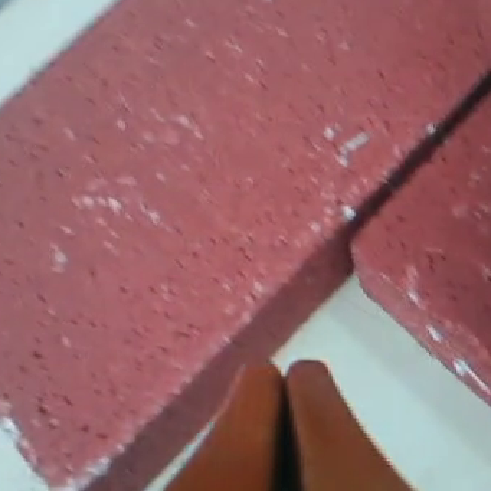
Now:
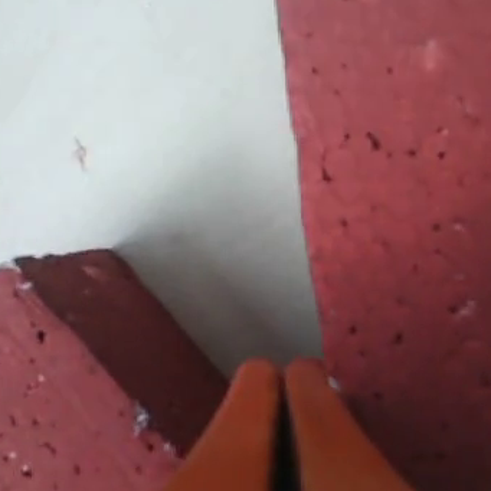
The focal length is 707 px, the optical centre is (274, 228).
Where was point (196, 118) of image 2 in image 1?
out of view
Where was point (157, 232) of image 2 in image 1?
out of view
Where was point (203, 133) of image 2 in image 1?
out of view
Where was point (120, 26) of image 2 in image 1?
out of view
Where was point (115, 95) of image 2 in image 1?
out of view
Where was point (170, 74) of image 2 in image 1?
out of view
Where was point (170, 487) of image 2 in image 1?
on the gripper
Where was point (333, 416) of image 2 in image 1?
on the gripper
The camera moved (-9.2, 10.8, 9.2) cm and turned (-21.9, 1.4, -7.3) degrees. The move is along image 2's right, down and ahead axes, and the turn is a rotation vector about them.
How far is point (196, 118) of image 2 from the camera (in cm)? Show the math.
Match in image 1: out of view, so can't triangulate
Estimated depth ≈ 17.1 cm
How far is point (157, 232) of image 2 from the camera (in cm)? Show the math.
Match in image 1: out of view, so can't triangulate
Estimated depth ≈ 17.1 cm
